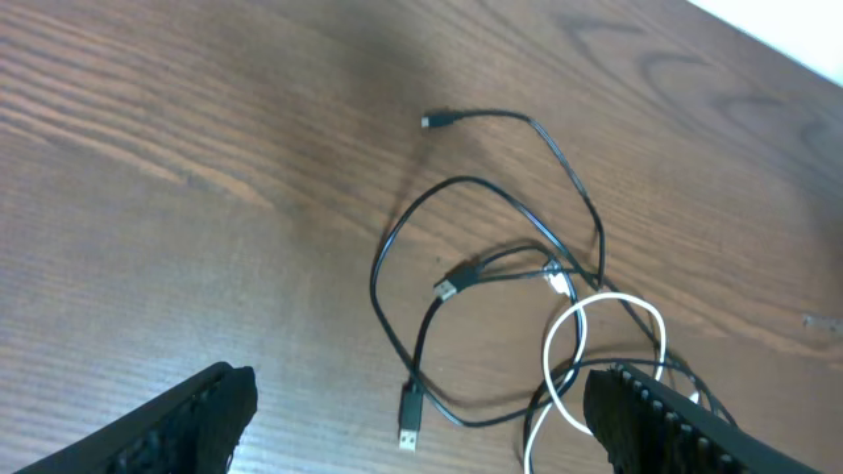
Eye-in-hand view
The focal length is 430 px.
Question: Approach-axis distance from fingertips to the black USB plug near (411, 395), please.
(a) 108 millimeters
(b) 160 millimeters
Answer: (b)

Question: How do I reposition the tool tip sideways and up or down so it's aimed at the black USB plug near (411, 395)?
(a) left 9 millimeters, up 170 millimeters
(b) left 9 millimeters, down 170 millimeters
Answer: (b)

